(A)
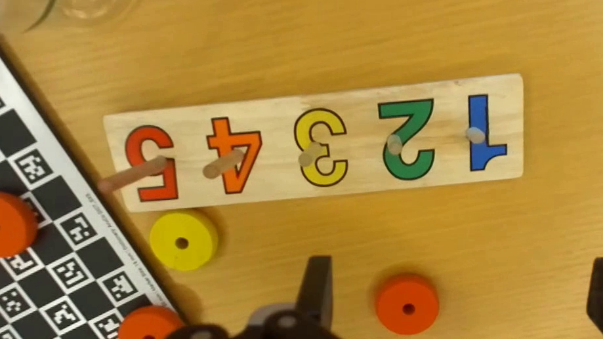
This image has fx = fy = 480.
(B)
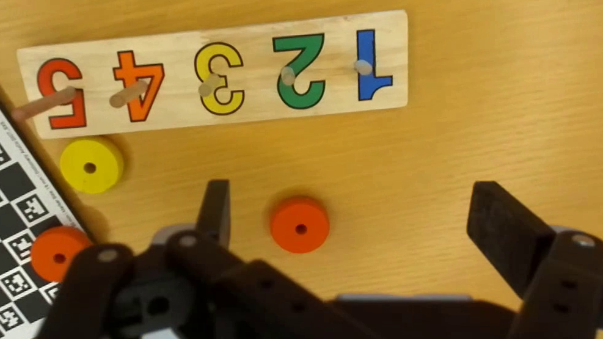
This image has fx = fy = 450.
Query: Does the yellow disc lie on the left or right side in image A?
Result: left
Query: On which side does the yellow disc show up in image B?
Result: left
